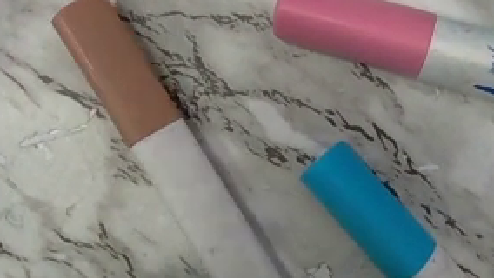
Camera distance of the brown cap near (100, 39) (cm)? 13.8cm
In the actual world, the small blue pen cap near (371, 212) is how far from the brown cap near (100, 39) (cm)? 6.5cm
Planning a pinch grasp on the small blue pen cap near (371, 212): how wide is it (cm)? 1.2cm
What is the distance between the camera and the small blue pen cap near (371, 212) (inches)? 5.4in
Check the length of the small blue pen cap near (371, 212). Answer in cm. 3.0cm
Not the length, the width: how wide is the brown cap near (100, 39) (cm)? 1.2cm
